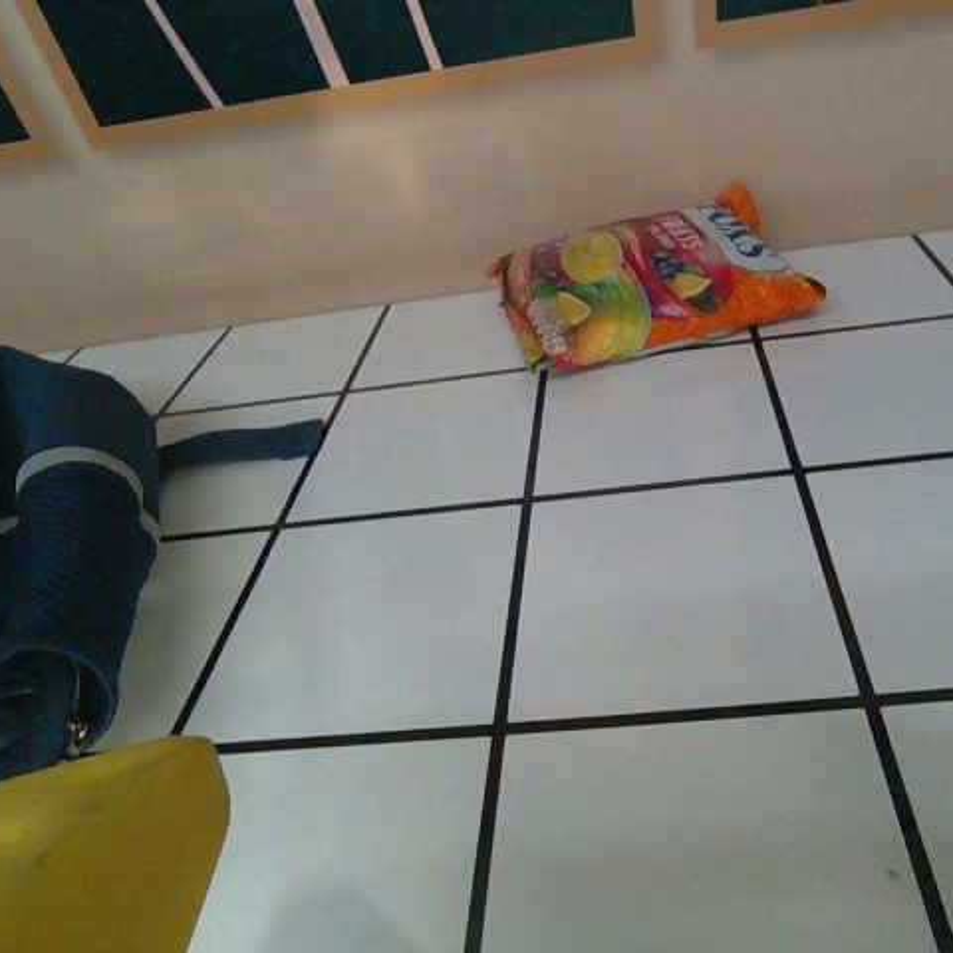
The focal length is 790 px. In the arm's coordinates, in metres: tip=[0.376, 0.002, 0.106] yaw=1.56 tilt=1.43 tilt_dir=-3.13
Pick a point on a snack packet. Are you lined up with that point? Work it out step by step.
Snack packet: at (648, 278)
Where the gripper would land if it went straight down: below the picture
Offset right in the picture ≈ 0.018 m
Offset up in the picture ≈ 0.297 m
Picture right, in the arm's axes = (cos(yaw), sin(yaw)) = (cos(1.56), sin(1.56)) = (0.011, 1.000)
Picture up, in the arm's axes = (-sin(yaw), cos(yaw)) = (-1.000, 0.011)
Move = offset right × picture right + offset up × picture up = 0.018 × (0.011, 1.000) + 0.297 × (-1.000, 0.011) = (-0.297, 0.021) m
Goal = tip + move = (0.376, 0.002) + (-0.297, 0.021) = (0.079, 0.023) m
Distance to move = √((-0.297)² + 0.021²) = 0.298 m
Lined up (within 0.02 m)? 0.298 ≥ 0.02, so no
